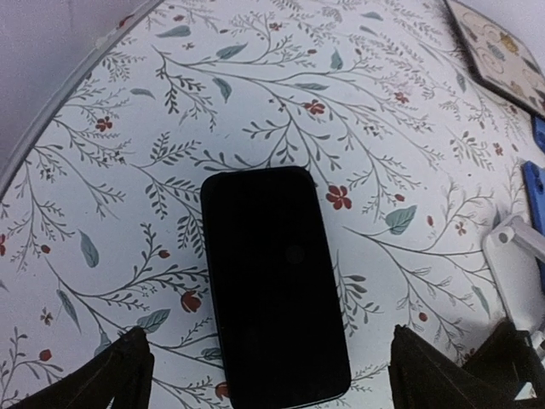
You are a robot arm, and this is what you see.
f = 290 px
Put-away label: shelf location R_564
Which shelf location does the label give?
The label gives shelf location R_564.
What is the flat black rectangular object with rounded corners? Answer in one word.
Phone
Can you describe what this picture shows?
A black phone-like slab lies on a white surface patterned with leafy vines and small red flowers, with dark gripper tips at the lower edge and a few partly visible items on the right.
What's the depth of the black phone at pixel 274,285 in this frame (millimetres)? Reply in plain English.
Approximately 160 millimeters.
